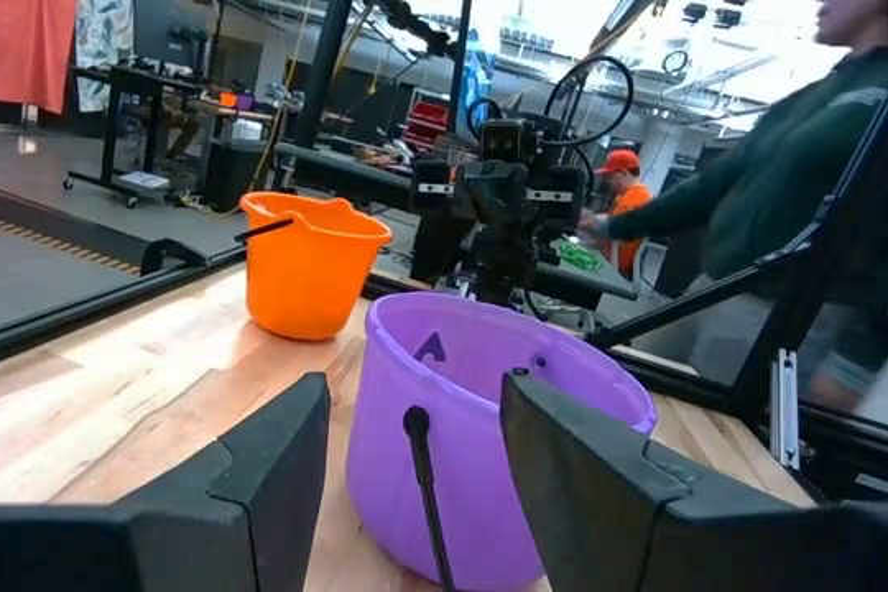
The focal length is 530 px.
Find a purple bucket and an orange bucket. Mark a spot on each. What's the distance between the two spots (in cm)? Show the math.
Purple bucket: at (446, 339), depth ≈ 40.9 cm
Orange bucket: at (309, 257), depth ≈ 52.5 cm
Gap in the image plane ≈ 13.8 cm
Depth gap = 52.5 - 40.9 = 11.6 cm
Total distance = √(gap in the image plane² + depth gap²) = √(13.8² + 11.6²) = 18.0 cm
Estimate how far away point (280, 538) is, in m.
0.07
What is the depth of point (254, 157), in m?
4.74
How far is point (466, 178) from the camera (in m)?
0.53
